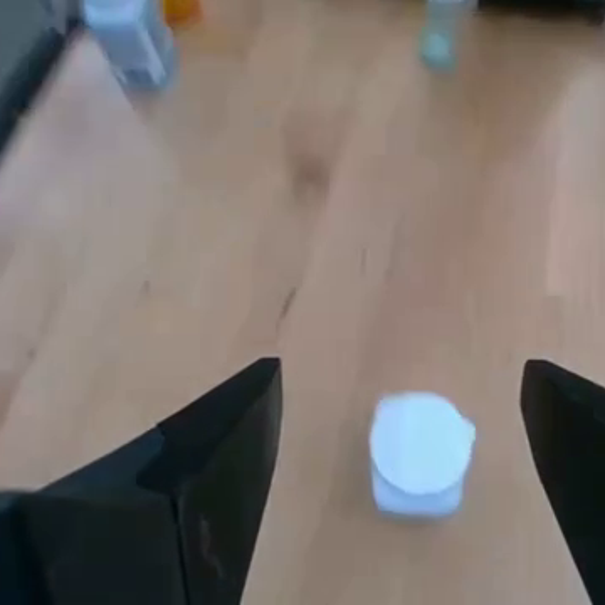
Question: Determine the physical width of the bottle. Answer in millimeters. Just the number.
Answer: 39

Question: From where this photo was taken, how far away is the bottle? Answer in millimeters. Just the number.
Answer: 205

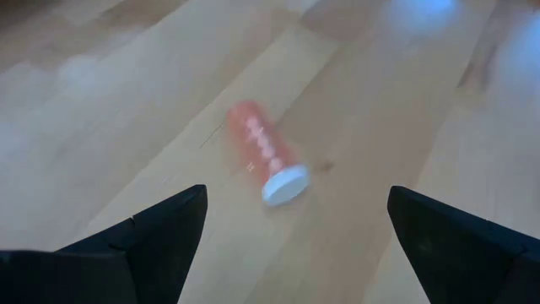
Question: Determine the physical width of the pink bottle. Answer in millimeters. Just the number.
Answer: 28

Question: From where this photo was taken, how far away is the pink bottle? Answer in millimeters. Just the number.
Answer: 172

